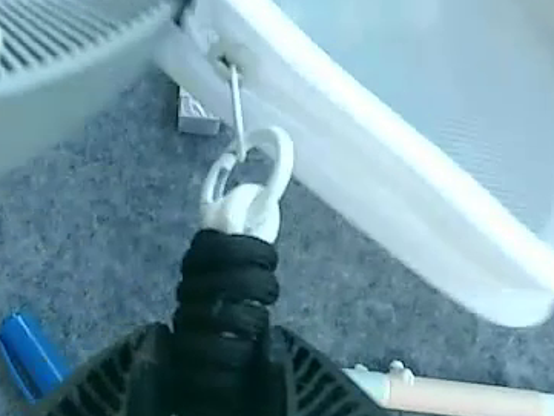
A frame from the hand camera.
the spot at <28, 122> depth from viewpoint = 4.7 in
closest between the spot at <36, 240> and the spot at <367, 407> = the spot at <367, 407>
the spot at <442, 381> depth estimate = 10.0 in
